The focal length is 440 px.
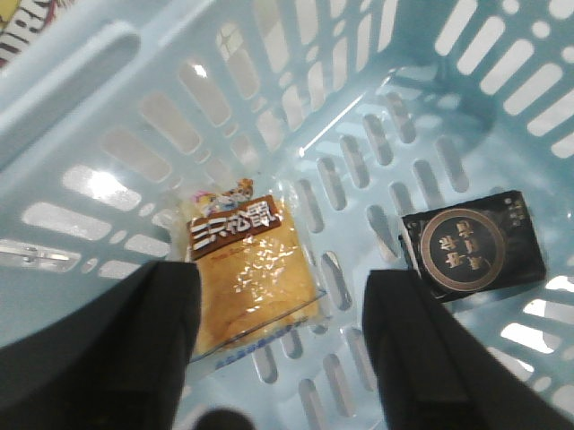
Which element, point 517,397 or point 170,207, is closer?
point 517,397

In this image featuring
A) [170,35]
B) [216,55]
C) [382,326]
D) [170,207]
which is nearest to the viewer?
[382,326]

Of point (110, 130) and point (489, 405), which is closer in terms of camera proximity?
point (489, 405)

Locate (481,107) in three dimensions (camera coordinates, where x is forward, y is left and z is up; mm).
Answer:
(291, -127, 58)

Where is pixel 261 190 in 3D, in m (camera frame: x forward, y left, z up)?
(0.295, 0.018, 0.003)

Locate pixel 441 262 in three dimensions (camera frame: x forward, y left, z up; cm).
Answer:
(25.6, -8.9, -3.9)

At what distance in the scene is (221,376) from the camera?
0.279 m

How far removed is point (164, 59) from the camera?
6.02 inches

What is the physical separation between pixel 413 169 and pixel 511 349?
12.2cm

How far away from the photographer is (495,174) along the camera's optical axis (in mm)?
291

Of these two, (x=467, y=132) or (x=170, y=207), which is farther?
(x=467, y=132)

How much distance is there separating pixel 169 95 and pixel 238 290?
0.361 feet

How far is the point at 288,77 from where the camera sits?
0.225 m

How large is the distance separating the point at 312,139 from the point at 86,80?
18.4 centimetres

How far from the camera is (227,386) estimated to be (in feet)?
0.911

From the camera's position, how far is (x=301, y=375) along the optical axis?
0.907ft

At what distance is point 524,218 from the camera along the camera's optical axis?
10.10 inches

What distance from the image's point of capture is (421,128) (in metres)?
0.302

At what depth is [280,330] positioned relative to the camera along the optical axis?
23.5cm

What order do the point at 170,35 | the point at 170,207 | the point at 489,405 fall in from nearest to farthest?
the point at 489,405 → the point at 170,35 → the point at 170,207

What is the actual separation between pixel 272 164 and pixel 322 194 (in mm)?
40

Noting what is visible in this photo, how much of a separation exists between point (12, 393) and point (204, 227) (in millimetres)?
172

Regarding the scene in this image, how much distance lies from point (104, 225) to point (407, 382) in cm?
16.3
